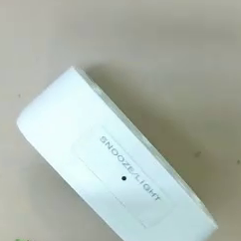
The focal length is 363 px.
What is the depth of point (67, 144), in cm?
19.3
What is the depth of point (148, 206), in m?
0.194
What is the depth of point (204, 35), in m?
0.239
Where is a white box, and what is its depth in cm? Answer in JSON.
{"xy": [115, 183], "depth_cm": 19.4}
